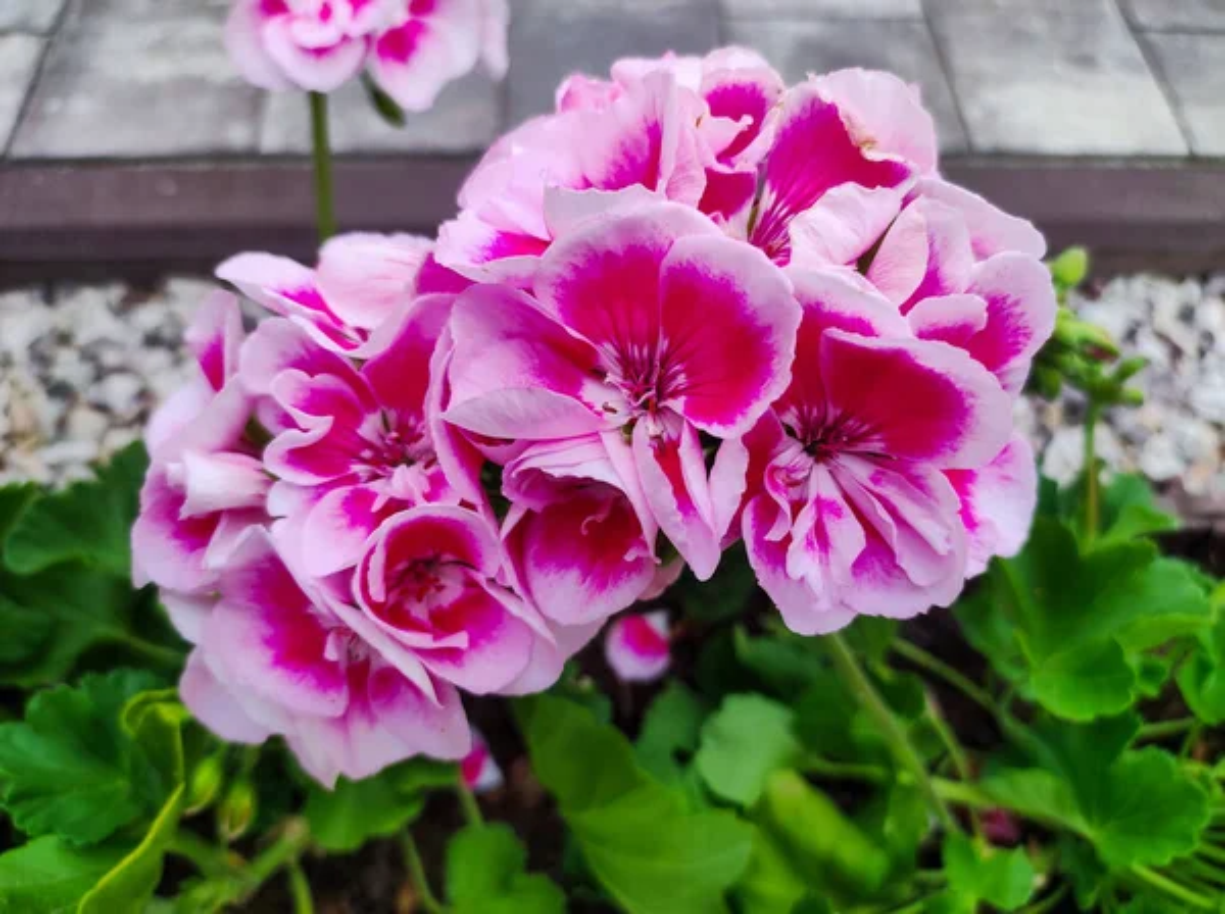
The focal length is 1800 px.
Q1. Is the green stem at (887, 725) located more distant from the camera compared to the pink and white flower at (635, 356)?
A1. Yes

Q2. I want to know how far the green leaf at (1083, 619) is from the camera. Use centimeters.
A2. ~37.5 centimeters

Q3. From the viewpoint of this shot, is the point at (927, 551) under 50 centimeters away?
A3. Yes

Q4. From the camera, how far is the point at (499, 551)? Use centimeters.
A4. ~24.5 centimeters

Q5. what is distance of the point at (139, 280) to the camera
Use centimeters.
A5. ~55.9 centimeters

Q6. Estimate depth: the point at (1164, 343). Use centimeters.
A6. ~54.9 centimeters

